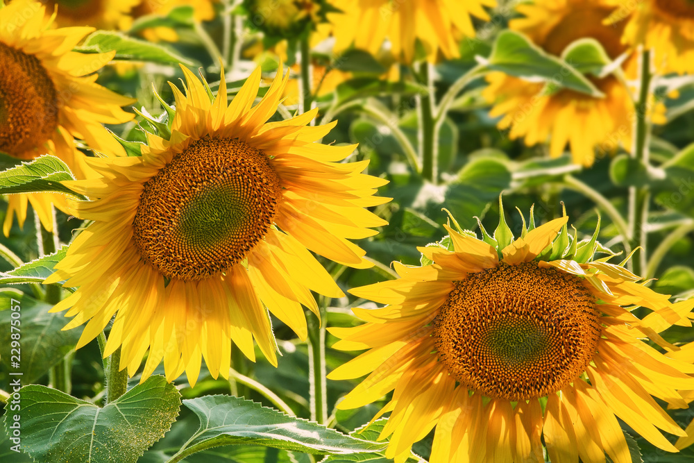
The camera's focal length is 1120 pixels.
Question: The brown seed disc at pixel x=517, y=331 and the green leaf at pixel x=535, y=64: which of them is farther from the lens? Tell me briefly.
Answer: The green leaf, I'd say.

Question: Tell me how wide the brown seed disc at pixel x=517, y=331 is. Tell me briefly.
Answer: Roughly 11.7 centimetres.

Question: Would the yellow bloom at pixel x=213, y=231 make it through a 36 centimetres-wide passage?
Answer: yes

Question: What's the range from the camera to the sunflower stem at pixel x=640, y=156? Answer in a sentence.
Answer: It's roughly 121.3 centimetres from the lens.

